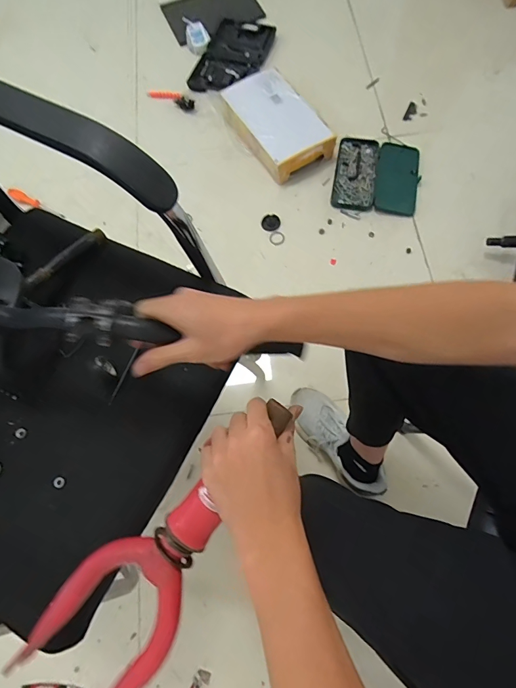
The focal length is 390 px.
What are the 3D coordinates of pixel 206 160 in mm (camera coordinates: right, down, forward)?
(-146, -519, 1098)

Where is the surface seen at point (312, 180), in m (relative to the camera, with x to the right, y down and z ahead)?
(0.162, -0.488, 1.161)

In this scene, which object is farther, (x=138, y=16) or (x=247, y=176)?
(x=138, y=16)

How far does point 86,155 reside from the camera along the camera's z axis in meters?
0.395

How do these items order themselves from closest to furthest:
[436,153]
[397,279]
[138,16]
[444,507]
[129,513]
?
[129,513]
[444,507]
[397,279]
[436,153]
[138,16]

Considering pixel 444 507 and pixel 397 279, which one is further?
pixel 397 279

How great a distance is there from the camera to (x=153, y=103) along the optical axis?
1256mm

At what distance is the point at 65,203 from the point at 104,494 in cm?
102.1

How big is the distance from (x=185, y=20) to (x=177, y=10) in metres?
0.038

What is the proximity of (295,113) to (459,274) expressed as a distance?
70.4cm

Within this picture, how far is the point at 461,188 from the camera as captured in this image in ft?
3.839

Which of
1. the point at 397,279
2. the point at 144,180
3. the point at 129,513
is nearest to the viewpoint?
the point at 144,180

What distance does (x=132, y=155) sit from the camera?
0.405m

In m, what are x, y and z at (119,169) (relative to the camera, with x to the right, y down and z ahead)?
(-0.142, -0.178, 0.398)

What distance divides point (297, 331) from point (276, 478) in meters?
0.132

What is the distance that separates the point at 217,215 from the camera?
3.572 ft

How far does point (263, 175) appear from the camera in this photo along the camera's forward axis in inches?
45.62

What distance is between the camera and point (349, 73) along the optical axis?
1.411 meters

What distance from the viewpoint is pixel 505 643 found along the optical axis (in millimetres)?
365

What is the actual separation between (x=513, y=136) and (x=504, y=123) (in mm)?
49

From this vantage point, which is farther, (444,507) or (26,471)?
(444,507)

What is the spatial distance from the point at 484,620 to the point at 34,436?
1.796ft

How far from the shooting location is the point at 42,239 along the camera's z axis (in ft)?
1.931
